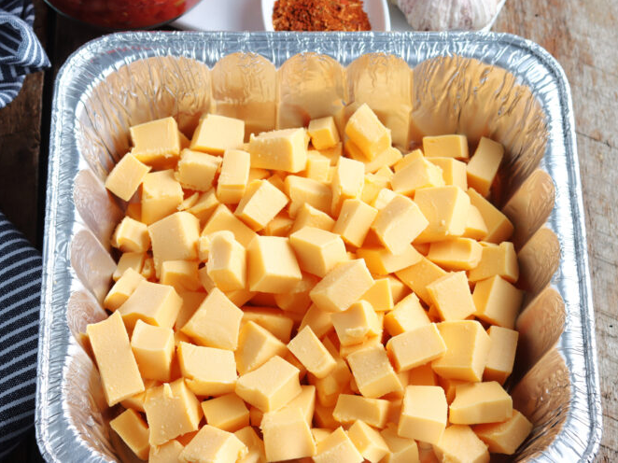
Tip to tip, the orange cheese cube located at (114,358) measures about 3.5 centimetres.
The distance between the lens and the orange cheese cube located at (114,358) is 59.8 centimetres.
